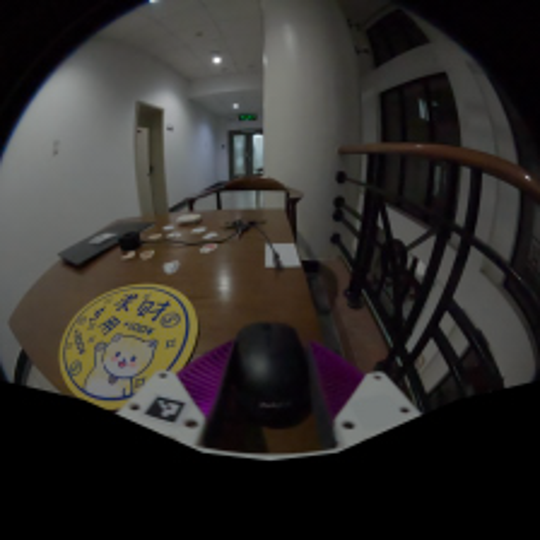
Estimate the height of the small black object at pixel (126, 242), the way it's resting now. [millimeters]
In this pose, the height of the small black object at pixel (126, 242) is 30 mm.
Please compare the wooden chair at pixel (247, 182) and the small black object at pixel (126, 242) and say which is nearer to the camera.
Between the wooden chair at pixel (247, 182) and the small black object at pixel (126, 242), the one that comes first in depth is the small black object.
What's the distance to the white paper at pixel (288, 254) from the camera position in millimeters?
The white paper at pixel (288, 254) sits 397 mm from the camera.
